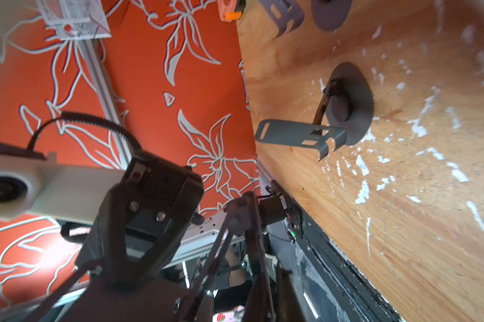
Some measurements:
Sideways, where's the disc at (357, 124) compared to the fingertips (centimeters)? No need to be exact. Digits only. Positive means left.
-9
